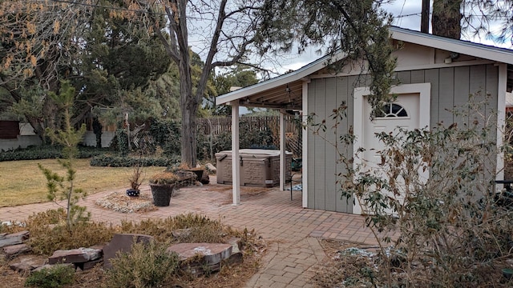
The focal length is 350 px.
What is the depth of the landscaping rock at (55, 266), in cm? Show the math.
Edges: (32, 269), (74, 266)
Physical size ~ 38.8 cm
Size in the image = sqrt((74 - 32)**2 + (269 - 266)**2) = 42 px
Depth = focal length * physical size / size in the image = 350 * 38.8 / 42 = 323.3 cm
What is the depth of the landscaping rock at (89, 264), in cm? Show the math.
Edges: (74, 267), (102, 261)
Physical size ~ 28.8 cm
Size in the image = sqrt((102 - 74)**2 + (267 - 261)**2) = 29 px
Depth = focal length * physical size / size in the image = 350 * 28.8 / 29 = 347.6 cm
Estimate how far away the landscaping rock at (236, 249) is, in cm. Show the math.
Edges: (235, 237), (235, 264)
Physical size ~ 28.5 cm
Size in the image = 264 - 237 = 27 px
Depth = focal length * physical size / size in the image = 350 * 28.5 / 27 = 369.4 cm
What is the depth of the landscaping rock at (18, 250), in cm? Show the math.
Edges: (3, 252), (30, 246)
Physical size ~ 30.1 cm
Size in the image = sqrt((30 - 3)**2 + (252 - 246)**2) = 28 px
Depth = focal length * physical size / size in the image = 350 * 30.1 / 28 = 376.2 cm
